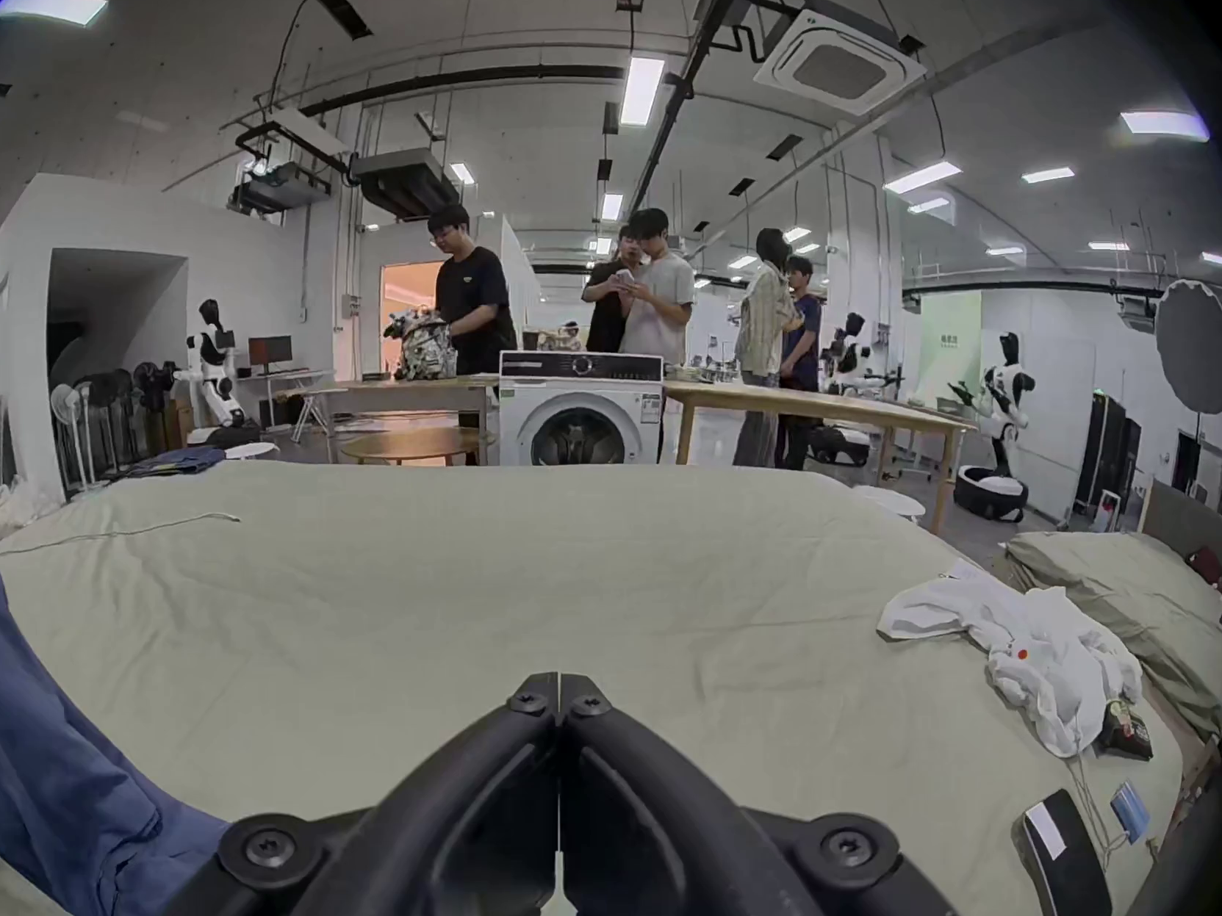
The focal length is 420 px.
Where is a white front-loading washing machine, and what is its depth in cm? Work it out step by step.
Location: (565, 406)
Edge pixels: (499, 408), (660, 408)
Apparent size = 660 − 499 = 161 px
True size ≈ 58.1 cm
Depth = focal length × true size ÷ apparent size = 420 × 58.1 ÷ 161 = 151.6 cm
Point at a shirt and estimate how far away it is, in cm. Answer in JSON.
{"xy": [466, 284], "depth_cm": 187.8}
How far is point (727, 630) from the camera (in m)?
0.394
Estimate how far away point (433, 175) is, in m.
4.257
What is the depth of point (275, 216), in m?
4.466
